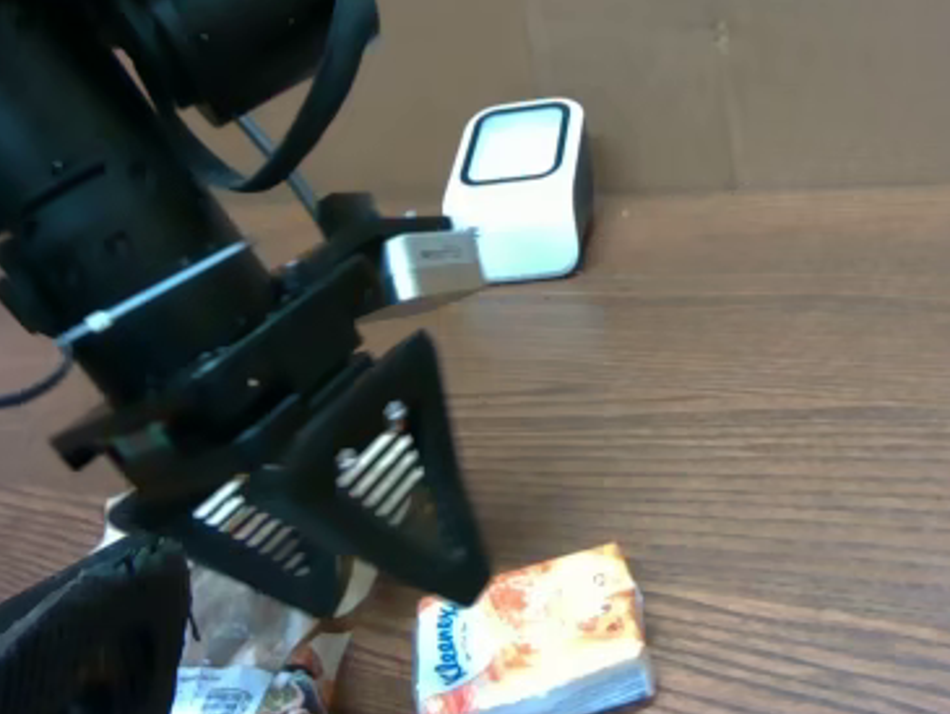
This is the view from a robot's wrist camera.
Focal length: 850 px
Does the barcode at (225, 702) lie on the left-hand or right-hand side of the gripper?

left

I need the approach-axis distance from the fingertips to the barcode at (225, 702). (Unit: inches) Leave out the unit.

4.7

